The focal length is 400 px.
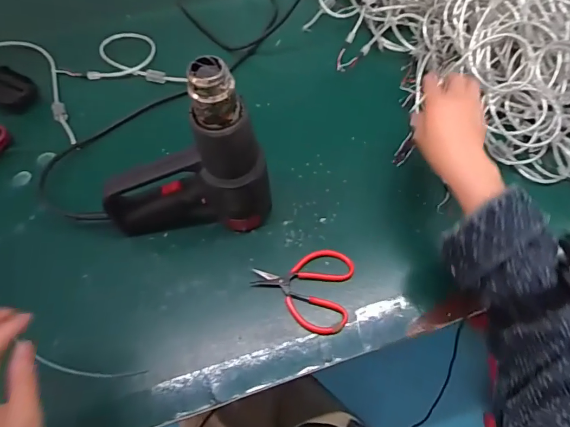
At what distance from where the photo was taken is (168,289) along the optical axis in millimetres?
472

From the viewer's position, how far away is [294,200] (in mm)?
521

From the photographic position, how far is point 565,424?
0.276 metres

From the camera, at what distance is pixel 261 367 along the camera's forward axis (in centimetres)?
43.3

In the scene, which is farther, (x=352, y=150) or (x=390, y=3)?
(x=390, y=3)

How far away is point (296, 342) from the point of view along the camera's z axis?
44.0 centimetres

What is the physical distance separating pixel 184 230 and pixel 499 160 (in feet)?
1.402

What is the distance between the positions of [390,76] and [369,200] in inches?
8.10

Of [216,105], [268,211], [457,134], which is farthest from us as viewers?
[268,211]

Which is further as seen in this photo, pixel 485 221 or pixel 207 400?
pixel 207 400

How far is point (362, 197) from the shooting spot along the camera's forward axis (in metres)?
0.545

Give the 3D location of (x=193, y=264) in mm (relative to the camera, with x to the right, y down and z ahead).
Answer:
(-106, 61, 483)

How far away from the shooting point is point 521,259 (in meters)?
0.349

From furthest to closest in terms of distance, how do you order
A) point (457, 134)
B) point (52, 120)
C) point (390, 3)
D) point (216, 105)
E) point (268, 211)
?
point (390, 3)
point (52, 120)
point (268, 211)
point (457, 134)
point (216, 105)

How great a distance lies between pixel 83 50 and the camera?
2.063 feet

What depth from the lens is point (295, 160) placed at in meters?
0.548

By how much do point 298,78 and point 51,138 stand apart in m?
0.356

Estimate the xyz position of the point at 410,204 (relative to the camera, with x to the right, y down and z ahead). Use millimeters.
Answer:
(169, -12, 526)

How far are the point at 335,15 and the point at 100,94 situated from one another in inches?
14.84

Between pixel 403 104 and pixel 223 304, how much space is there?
1.227 feet

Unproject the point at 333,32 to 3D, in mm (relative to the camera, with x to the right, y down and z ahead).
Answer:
(82, -300, 658)

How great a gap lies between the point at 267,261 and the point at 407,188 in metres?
0.214

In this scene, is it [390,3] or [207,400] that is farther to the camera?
[390,3]
